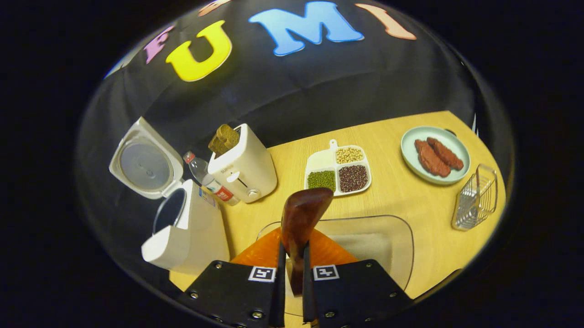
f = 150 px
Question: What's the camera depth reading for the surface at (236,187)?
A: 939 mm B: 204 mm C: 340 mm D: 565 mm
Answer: C

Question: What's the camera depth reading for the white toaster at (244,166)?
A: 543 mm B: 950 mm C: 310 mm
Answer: C

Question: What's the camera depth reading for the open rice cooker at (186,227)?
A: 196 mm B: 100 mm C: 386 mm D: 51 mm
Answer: A

